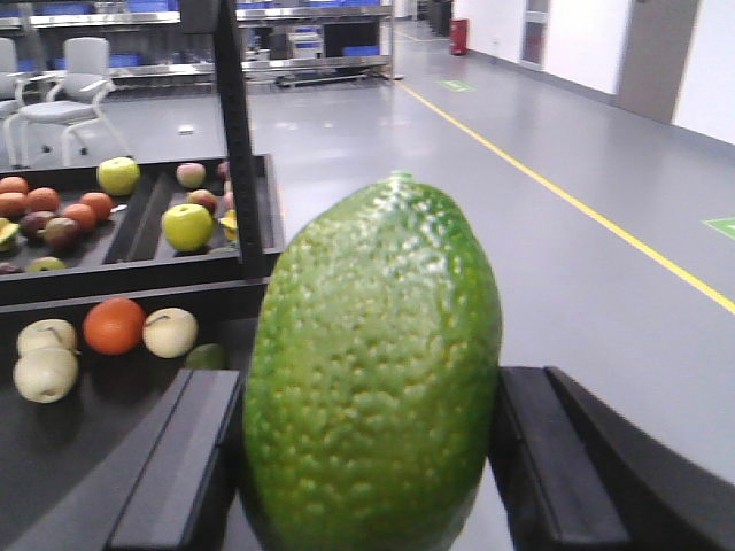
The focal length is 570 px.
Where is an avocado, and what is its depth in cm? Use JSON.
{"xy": [373, 346], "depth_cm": 10.1}
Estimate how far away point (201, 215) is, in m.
1.29
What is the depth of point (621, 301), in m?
2.47
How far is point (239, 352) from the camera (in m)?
0.96
